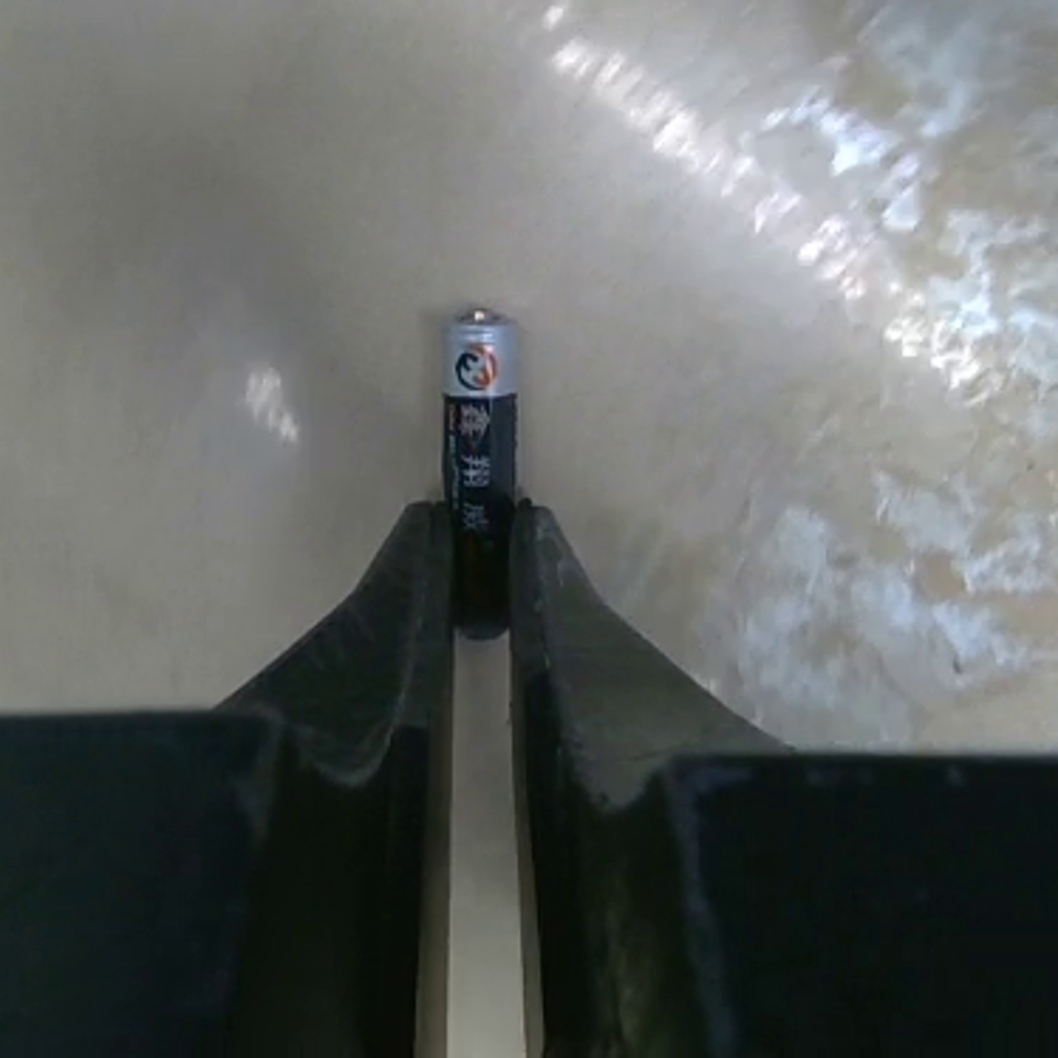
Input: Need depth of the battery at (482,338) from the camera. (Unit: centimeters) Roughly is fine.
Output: ~14 centimeters.
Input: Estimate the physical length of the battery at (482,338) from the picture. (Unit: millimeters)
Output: ~43 millimeters.
